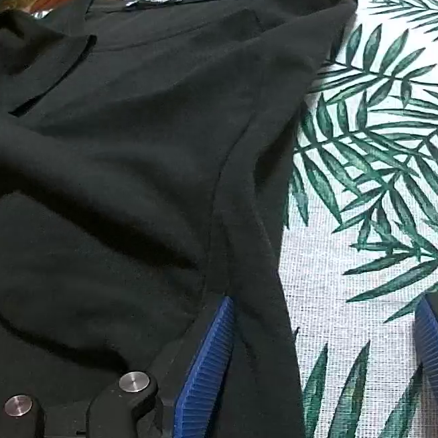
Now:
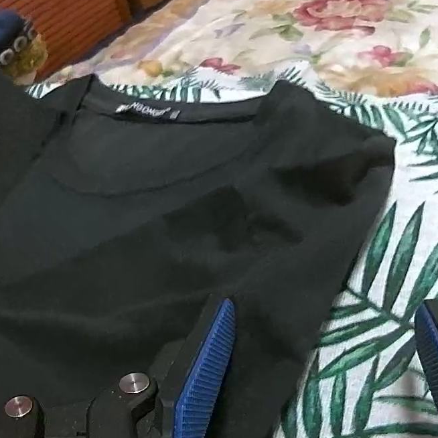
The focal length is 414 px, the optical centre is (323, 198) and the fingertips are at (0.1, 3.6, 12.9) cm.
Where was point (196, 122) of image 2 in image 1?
[199, 1]
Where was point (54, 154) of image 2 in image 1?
[74, 39]
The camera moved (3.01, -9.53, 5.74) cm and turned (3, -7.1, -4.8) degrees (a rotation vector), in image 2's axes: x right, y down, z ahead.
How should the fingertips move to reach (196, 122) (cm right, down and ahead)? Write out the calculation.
Match in image 1: (199, 1)
Lens distortion: too large to triangulate
Depth ≈ 24.2 cm
Right of the camera ≈ -7.8 cm
Down from the camera ≈ -4.6 cm
Offset = (right, down, depth) − fingertips = (-7.8, -4.6, 24.2) − (0.1, 3.6, 12.9) = (-7.9, -8.2, 11.3) cm
Would closing now pinch that exact spot? no
